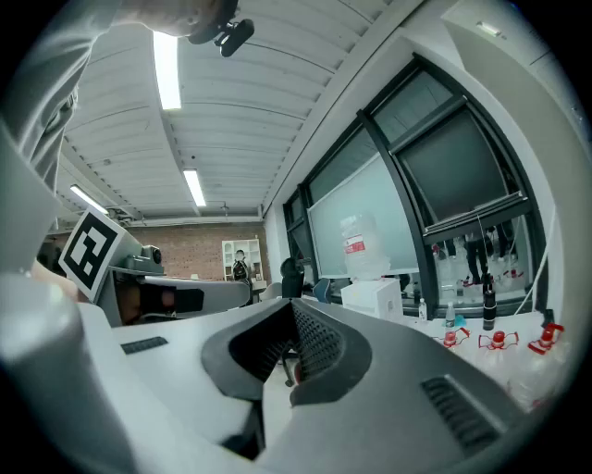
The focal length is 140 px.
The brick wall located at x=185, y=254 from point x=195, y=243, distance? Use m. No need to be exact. 0.4m
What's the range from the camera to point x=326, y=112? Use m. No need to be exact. 1.4m
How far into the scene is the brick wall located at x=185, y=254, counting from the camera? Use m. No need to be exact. 3.2m
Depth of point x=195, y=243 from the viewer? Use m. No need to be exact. 3.4m
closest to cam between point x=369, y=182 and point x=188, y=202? point x=369, y=182
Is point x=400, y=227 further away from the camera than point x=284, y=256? no
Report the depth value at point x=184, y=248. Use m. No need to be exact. 3.2m
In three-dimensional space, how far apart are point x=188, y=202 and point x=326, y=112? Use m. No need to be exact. 3.3m
